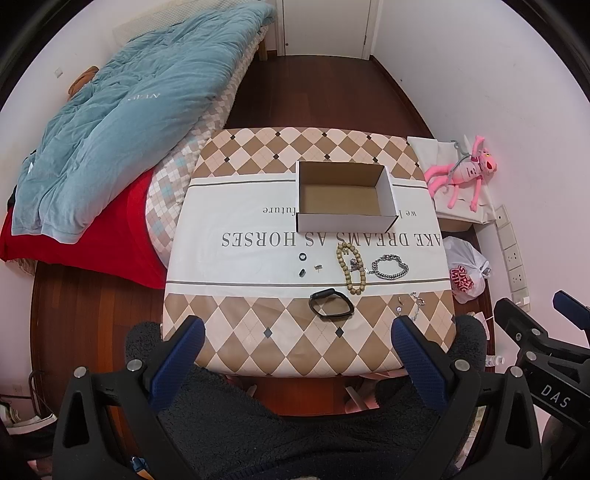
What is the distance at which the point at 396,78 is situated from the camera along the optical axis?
130.2cm

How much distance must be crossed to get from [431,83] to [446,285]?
1318 mm

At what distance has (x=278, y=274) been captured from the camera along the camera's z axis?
40.3cm

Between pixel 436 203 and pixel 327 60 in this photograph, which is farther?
pixel 327 60

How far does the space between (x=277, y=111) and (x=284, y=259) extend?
1.24 meters

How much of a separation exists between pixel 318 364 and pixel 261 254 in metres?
0.22

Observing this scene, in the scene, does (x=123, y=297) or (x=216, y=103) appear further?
(x=123, y=297)

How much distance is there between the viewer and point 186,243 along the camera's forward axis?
1.395 feet

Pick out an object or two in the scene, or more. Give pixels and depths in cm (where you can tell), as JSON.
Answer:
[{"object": "checked tablecloth", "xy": [258, 332], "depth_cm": 36.5}, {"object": "thin silver bracelet", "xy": [412, 303]}, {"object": "silver chain bracelet", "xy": [390, 267]}, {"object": "wooden bead bracelet", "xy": [351, 268]}, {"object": "blue duvet", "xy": [122, 122], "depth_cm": 34.5}, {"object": "empty white cardboard box", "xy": [345, 196], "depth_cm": 46.0}]

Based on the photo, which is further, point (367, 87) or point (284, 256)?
point (367, 87)

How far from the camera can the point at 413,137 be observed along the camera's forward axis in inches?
34.33

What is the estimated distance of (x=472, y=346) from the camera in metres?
0.33

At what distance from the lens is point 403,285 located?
39.2 centimetres

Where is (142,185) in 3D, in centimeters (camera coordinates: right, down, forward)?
(-35.0, -14.9, 41.3)

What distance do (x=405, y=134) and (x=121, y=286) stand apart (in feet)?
6.03

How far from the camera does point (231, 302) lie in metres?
0.38

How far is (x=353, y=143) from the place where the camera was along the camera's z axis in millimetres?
524

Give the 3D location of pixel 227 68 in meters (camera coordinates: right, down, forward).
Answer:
(-0.238, -0.630, 0.565)
